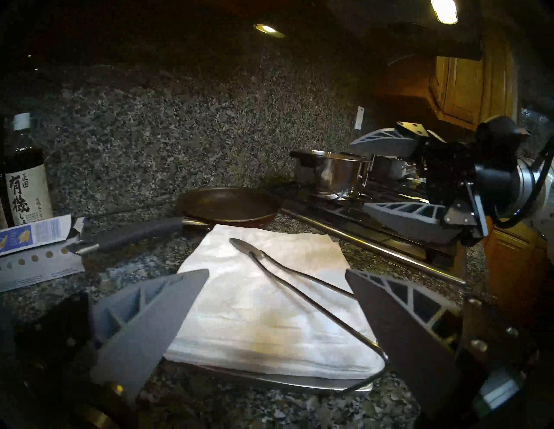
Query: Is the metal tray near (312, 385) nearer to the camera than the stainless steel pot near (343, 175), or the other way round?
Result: the metal tray
